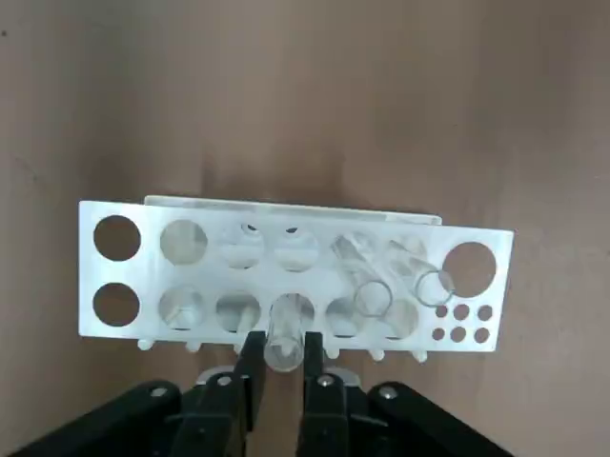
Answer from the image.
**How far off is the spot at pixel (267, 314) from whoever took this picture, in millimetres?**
Close to 189 millimetres.

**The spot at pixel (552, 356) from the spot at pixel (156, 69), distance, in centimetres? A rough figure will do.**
Estimated: 39 centimetres.

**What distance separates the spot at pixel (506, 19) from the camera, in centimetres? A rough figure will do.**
The spot at pixel (506, 19) sits about 27 centimetres away.

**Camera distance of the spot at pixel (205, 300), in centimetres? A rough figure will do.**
Approximately 19 centimetres.

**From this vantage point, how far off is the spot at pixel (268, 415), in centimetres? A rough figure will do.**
I'd say 30 centimetres.

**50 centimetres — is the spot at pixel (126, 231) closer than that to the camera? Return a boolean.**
true

